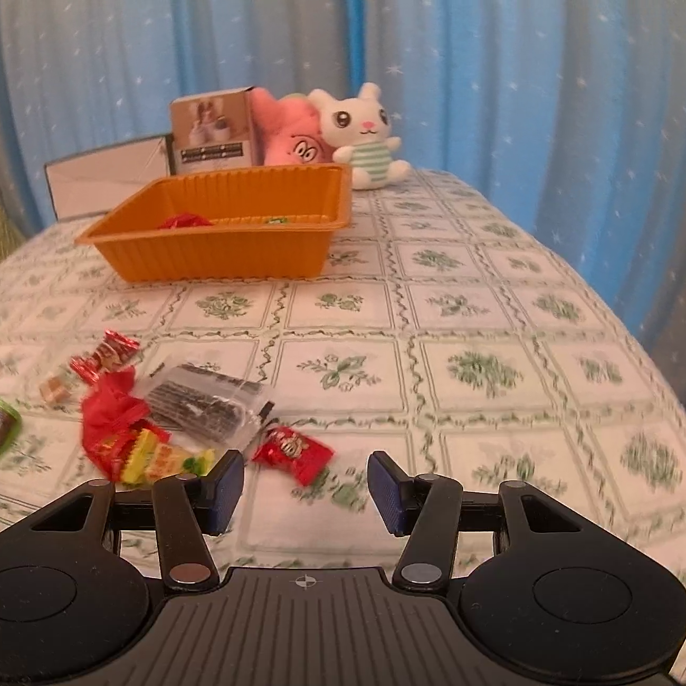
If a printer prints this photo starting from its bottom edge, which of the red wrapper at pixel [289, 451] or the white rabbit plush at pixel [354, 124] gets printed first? the red wrapper
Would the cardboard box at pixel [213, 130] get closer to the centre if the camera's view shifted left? yes
